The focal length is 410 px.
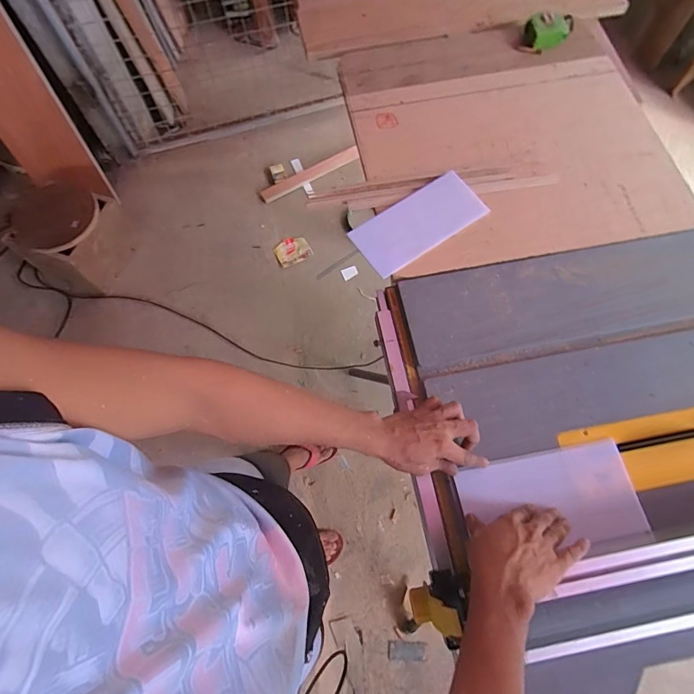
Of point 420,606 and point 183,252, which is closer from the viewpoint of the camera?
point 420,606

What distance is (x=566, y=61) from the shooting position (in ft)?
2.810

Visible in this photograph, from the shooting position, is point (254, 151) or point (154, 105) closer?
point (154, 105)

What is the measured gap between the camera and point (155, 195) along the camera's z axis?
1701mm

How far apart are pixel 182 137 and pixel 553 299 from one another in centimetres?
165.4

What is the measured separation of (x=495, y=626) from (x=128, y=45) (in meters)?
1.802

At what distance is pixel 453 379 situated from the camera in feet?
2.044

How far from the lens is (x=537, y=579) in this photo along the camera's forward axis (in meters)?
0.413

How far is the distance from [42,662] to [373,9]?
1223mm

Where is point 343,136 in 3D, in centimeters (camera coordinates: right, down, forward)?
(-1.6, -96.5, 186.5)

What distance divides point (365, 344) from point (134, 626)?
1.360 m

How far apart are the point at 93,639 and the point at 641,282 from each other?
31.78 inches

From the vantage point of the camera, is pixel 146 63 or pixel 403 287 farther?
pixel 146 63

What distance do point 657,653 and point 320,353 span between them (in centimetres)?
123.5

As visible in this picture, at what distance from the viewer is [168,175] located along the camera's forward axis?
176.4cm

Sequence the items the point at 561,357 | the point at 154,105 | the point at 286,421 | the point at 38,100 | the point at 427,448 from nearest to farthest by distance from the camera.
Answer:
the point at 286,421
the point at 427,448
the point at 561,357
the point at 38,100
the point at 154,105

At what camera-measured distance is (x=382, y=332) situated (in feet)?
2.192

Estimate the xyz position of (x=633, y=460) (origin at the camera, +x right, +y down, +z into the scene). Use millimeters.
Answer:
(405, 161, 576)

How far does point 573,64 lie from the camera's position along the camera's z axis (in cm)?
85.5

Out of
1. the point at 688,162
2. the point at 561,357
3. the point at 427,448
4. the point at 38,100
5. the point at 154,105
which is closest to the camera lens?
the point at 427,448

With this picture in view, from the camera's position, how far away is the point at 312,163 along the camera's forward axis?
6.115 ft

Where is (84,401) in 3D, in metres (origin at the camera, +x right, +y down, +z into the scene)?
(-0.175, 0.036, 0.271)

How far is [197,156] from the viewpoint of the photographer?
5.962 ft
